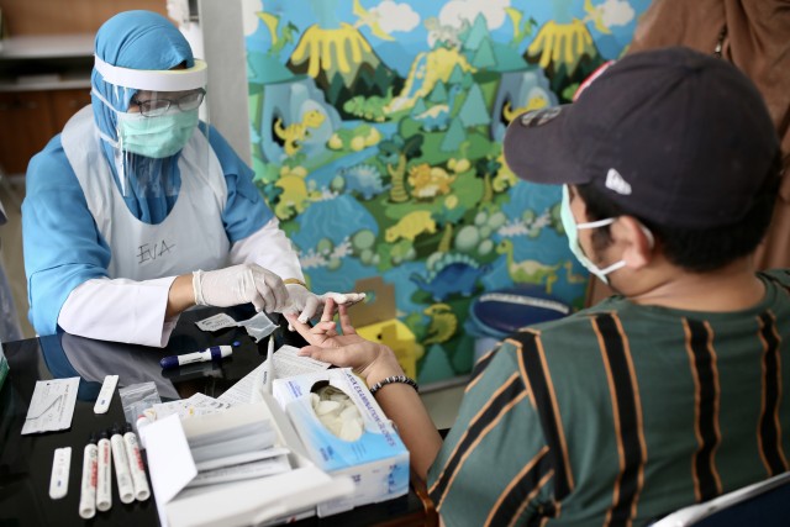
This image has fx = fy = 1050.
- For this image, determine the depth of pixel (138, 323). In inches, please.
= 63.9
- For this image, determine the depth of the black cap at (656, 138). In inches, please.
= 45.6
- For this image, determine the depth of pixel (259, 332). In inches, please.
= 65.3
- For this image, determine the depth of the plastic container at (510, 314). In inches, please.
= 103.7
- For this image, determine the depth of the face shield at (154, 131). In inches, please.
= 69.7
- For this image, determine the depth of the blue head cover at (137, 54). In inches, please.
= 67.6
